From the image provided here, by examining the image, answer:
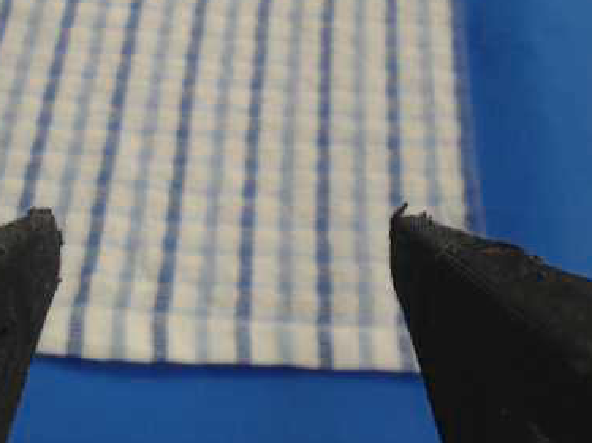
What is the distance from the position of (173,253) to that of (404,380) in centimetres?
8.7

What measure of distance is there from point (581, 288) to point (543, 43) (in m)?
0.310

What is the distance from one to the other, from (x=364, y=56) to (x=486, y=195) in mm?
78

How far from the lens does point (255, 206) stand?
35.7 cm

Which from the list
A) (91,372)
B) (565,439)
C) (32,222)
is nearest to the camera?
(565,439)

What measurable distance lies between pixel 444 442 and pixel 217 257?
0.677 ft

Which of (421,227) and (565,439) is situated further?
(421,227)

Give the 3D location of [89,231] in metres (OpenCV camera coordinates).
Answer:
(-0.071, 0.004, 0.344)

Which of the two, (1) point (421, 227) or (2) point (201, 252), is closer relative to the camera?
(1) point (421, 227)

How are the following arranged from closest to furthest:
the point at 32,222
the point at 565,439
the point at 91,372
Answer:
1. the point at 565,439
2. the point at 32,222
3. the point at 91,372

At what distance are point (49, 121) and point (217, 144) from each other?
6.3cm

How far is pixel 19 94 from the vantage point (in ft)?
1.228

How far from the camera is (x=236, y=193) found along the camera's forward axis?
1.178 feet

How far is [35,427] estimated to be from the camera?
30.3 cm

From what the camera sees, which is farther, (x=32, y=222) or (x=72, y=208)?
(x=72, y=208)

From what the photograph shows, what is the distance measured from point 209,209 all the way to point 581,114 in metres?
0.148

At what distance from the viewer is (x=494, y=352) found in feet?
0.395

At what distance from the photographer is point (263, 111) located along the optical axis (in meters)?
0.382

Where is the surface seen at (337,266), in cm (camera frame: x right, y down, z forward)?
(1.4, 1.5, 34.7)

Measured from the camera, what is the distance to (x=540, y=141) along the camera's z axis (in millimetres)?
382

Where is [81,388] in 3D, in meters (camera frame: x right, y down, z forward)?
(-0.067, 0.052, 0.312)

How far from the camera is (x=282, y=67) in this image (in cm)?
39.6

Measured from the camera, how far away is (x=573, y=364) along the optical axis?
0.099m
